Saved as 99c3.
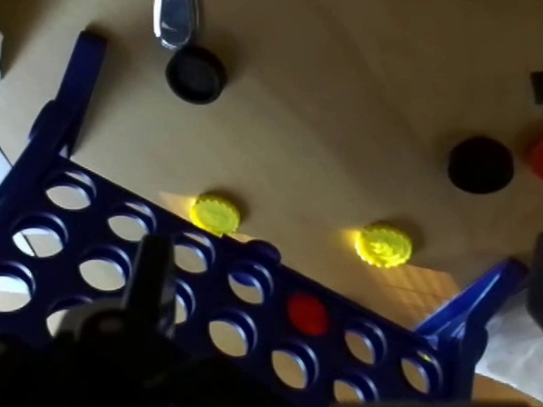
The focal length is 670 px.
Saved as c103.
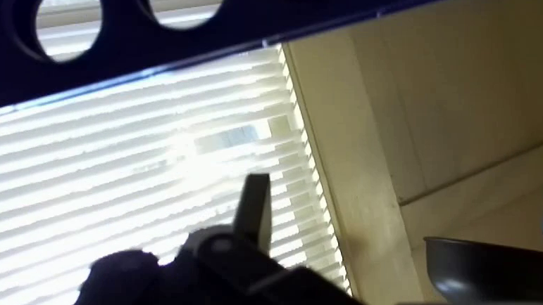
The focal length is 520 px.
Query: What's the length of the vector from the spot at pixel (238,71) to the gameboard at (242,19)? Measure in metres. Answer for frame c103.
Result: Somewhere around 0.609 meters.
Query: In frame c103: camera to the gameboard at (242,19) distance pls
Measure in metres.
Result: Close to 0.145 meters.
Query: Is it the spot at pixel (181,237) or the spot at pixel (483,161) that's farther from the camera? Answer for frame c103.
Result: The spot at pixel (483,161) is deeper.
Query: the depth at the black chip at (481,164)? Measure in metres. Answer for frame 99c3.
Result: 0.335 meters or so.
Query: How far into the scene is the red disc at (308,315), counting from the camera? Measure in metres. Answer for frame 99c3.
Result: About 0.357 meters.
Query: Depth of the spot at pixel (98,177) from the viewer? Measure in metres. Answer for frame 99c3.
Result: It's 0.348 meters away.
